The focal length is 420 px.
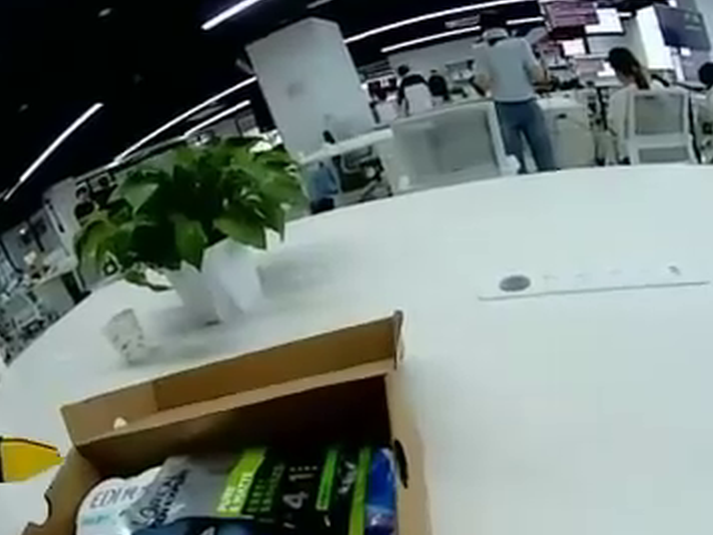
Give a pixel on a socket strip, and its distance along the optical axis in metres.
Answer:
(591,281), 0.448 metres

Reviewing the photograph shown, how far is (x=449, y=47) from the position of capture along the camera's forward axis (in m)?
5.785

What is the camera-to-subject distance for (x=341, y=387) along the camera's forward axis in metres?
0.263

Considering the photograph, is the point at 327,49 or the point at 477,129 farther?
the point at 327,49

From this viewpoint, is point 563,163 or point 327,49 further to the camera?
point 327,49

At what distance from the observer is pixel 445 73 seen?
5.913m

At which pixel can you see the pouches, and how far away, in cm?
(241, 499), 21.9 cm

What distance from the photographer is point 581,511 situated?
20.4cm

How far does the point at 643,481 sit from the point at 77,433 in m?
0.457

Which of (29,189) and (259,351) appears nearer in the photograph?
(259,351)

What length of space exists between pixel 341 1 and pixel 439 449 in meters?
6.009

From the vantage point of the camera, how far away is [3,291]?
14.425ft

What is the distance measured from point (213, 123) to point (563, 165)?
4.634 metres

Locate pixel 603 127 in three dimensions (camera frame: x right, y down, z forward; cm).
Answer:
(169.2, -106.3, 248.1)

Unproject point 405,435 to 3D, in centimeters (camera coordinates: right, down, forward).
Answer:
(2.9, 9.4, 22.4)

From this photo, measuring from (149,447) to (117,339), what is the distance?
0.439m

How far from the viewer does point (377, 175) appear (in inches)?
185.13

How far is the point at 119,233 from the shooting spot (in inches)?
22.84

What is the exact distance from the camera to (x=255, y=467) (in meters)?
0.251
